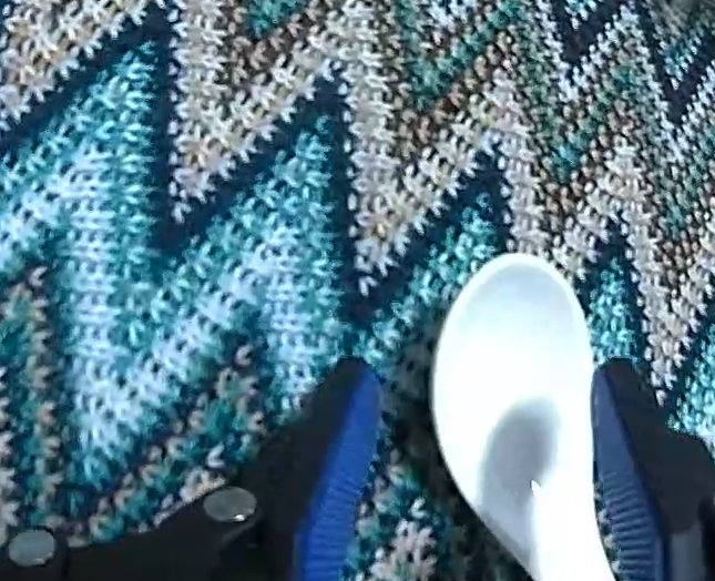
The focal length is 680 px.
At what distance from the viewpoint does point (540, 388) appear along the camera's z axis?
0.131 m

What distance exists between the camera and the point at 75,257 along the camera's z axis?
0.370ft

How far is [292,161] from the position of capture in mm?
134

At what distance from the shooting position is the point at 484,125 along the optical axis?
0.504ft

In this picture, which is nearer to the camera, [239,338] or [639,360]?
[239,338]

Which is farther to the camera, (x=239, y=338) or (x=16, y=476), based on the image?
(x=239, y=338)

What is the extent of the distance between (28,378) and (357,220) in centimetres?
7.1

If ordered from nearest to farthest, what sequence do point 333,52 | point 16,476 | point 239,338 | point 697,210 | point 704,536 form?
point 704,536
point 16,476
point 239,338
point 333,52
point 697,210

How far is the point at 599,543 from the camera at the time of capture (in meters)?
0.132

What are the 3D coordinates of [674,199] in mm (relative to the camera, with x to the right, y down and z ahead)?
(89, -25, 176)

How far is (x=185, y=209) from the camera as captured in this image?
0.403 feet

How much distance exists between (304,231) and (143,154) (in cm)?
3.4

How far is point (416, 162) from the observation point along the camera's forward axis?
0.145 meters

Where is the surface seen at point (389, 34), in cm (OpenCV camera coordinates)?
(0.6, -5.9, 15.0)

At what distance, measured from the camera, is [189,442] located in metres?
0.114

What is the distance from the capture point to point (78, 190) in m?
0.115

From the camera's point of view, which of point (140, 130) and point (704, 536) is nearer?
point (704, 536)

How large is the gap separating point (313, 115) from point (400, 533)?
0.278ft

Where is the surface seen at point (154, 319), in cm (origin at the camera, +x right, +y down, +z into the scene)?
(-3.6, 0.6, 11.6)

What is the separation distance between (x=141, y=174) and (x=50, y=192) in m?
0.018

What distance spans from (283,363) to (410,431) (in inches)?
1.10

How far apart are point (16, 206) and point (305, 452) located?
6.6 centimetres

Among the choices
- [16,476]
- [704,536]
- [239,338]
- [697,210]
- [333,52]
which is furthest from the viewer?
[697,210]
